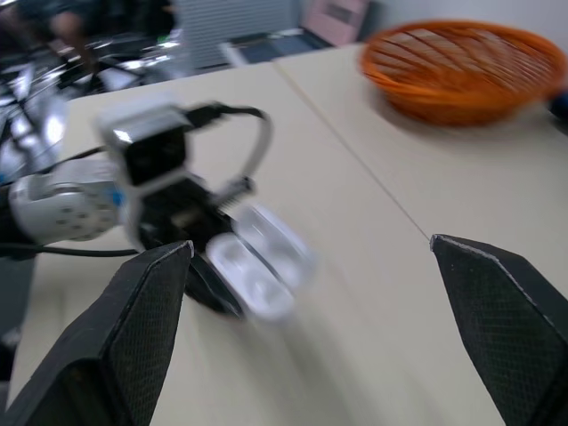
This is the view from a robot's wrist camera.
(1) So how much further back is the spot at pixel (x=63, y=164) than the spot at pixel (x=171, y=115), then? Reply in plain English.
Solution: The distance from the camera to the spot at pixel (x=63, y=164) minus the distance to the spot at pixel (x=171, y=115) comes out to 9.3 cm.
(2) So how much further back is the spot at pixel (x=378, y=183) than the spot at pixel (x=352, y=322), then? Reply in plain English.
Solution: The distance from the camera to the spot at pixel (x=378, y=183) minus the distance to the spot at pixel (x=352, y=322) comes out to 13.4 cm.
(3) So how much further back is the spot at pixel (x=341, y=172) than the spot at pixel (x=507, y=255), then? Reply in plain English.
Solution: The distance from the camera to the spot at pixel (x=341, y=172) minus the distance to the spot at pixel (x=507, y=255) comes out to 36.7 cm.
(4) In the actual world, the spot at pixel (x=378, y=183) is how far from the spot at pixel (x=341, y=172)? Reply in plain English.
Solution: The spot at pixel (x=378, y=183) and the spot at pixel (x=341, y=172) are 4.8 cm apart.
(5) Tell me the distance between the camera and the spot at pixel (x=544, y=295). Reply in plain English.
Solution: From the lens, the spot at pixel (x=544, y=295) is about 6.3 cm away.
(6) How far are the spot at pixel (x=171, y=115) and the spot at pixel (x=507, y=255) from each other? Reply in plain English.
Solution: From the spot at pixel (x=171, y=115) to the spot at pixel (x=507, y=255) it is 19.7 cm.
